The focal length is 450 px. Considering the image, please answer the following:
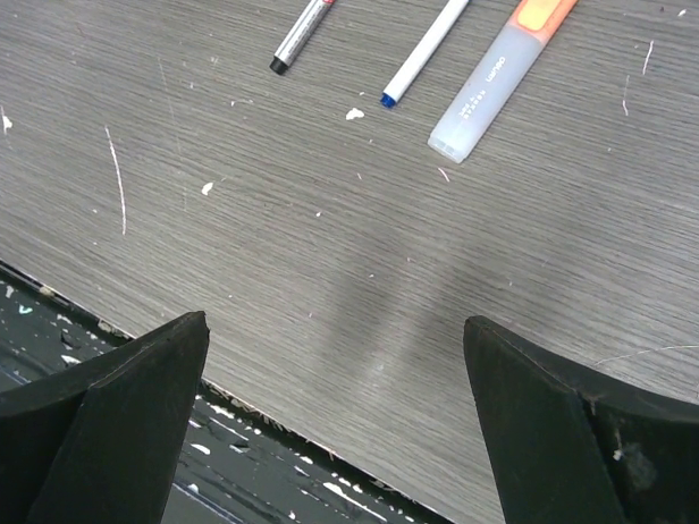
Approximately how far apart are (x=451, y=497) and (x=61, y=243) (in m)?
0.315

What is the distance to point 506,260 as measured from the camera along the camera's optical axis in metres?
0.242

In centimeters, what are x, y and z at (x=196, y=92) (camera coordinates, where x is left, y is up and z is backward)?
(10.2, 11.3, -29.6)

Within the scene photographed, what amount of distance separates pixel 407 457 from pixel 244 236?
165 millimetres

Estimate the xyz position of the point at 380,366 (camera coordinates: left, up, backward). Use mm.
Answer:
(-18, -61, -258)

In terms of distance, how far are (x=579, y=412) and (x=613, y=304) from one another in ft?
0.581

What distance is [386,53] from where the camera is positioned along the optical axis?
26.3cm

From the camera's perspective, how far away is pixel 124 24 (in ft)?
1.028

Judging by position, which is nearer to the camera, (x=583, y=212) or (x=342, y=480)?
(x=583, y=212)

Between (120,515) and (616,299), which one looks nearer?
(120,515)

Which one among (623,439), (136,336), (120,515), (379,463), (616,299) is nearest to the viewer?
(623,439)

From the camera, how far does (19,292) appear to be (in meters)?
0.331

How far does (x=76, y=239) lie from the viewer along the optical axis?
1.045 feet

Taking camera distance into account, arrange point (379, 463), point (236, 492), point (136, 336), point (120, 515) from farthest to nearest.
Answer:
point (136, 336) → point (236, 492) → point (379, 463) → point (120, 515)

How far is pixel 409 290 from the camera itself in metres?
0.255

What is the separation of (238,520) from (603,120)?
31.3 cm

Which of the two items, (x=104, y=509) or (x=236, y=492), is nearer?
(x=104, y=509)

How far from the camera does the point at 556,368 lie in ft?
0.315

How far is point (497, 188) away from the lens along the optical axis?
24.5 cm

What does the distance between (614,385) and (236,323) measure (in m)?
0.232

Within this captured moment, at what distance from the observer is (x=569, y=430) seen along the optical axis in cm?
8.1

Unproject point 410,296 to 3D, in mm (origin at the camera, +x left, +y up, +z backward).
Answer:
(-34, -20, -255)

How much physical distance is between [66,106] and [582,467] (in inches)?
15.10
